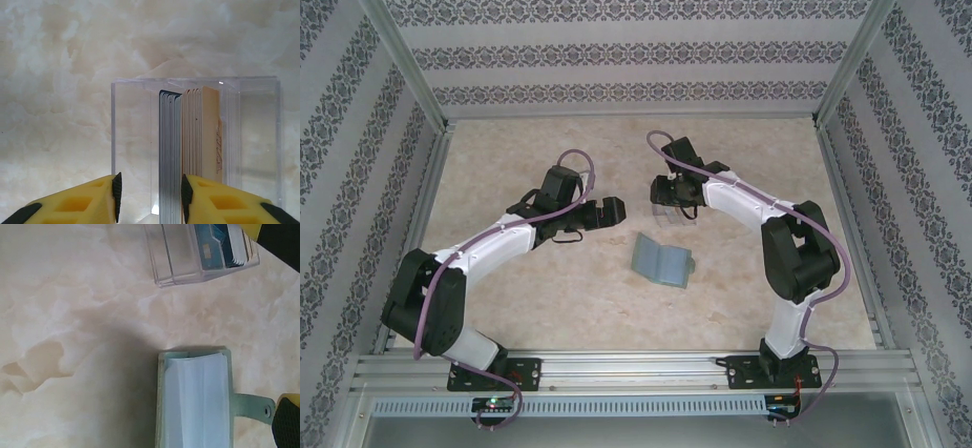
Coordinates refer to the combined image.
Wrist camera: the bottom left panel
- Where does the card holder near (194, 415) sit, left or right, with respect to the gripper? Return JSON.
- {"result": "right"}
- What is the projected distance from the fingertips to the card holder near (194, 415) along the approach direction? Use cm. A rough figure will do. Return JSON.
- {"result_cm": 12}
